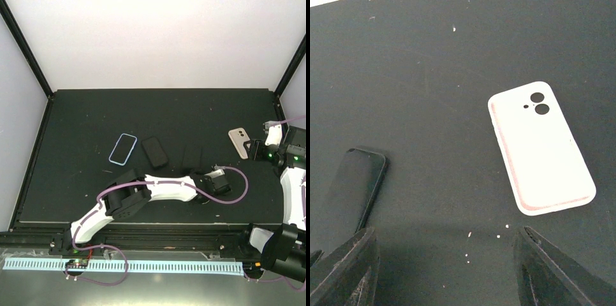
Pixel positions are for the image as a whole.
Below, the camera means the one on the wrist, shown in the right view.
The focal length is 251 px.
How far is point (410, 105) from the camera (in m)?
0.360
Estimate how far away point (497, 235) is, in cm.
25.9
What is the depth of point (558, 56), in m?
0.317
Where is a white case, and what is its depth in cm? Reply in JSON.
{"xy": [540, 157], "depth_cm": 27.5}
